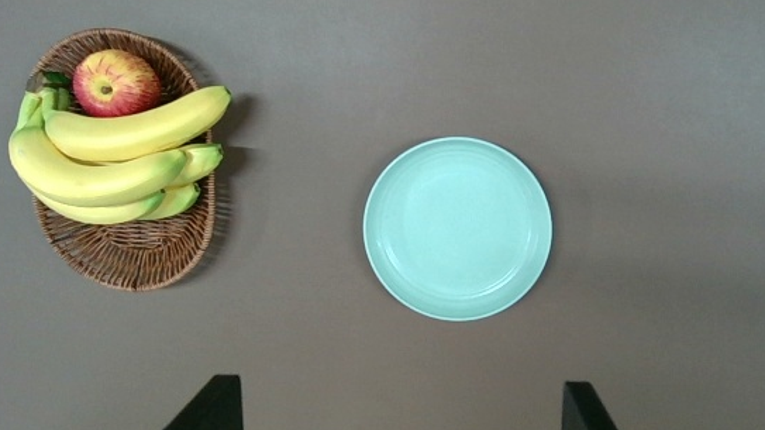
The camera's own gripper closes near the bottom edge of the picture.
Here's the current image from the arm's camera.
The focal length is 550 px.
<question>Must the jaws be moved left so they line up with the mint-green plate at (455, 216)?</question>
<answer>nope</answer>
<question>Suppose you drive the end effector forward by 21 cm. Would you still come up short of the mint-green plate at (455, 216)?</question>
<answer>yep</answer>
